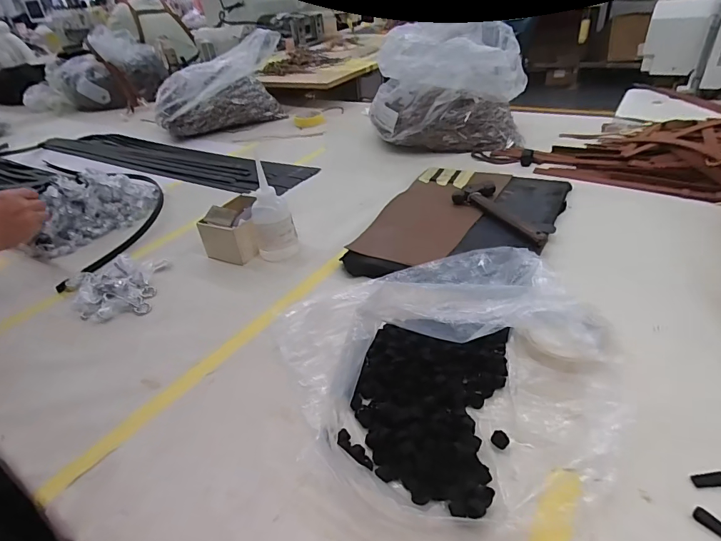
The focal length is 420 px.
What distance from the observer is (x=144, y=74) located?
1.64m

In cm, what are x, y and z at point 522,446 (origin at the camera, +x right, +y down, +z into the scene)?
(14.5, 15.8, 37.8)

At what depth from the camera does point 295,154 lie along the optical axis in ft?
3.51

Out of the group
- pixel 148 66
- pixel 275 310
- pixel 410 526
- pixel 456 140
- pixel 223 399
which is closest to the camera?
pixel 410 526

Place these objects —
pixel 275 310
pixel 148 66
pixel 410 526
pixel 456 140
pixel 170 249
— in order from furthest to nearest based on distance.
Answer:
pixel 148 66 → pixel 456 140 → pixel 170 249 → pixel 275 310 → pixel 410 526

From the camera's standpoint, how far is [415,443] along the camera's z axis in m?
0.37

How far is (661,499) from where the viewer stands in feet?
1.10

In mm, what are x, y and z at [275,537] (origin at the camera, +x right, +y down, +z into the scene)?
(-69, 216, 341)

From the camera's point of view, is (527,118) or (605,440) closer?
(605,440)

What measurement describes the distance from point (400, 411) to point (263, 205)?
1.286ft

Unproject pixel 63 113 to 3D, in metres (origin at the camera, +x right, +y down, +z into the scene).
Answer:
(-1.150, -0.611, 1.636)

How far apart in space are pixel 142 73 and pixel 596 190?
1.66 meters

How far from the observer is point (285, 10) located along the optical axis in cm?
199.4

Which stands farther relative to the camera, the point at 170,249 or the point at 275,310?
the point at 170,249

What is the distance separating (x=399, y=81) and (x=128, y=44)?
129.1 cm

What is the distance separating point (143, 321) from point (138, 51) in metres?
1.55

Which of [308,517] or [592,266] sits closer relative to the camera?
[308,517]

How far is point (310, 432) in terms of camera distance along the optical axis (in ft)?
1.36

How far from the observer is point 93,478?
0.40 metres

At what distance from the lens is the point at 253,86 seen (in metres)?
1.27

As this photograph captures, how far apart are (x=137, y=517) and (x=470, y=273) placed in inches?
17.13

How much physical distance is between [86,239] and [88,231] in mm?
15

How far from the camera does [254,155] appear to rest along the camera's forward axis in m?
1.10
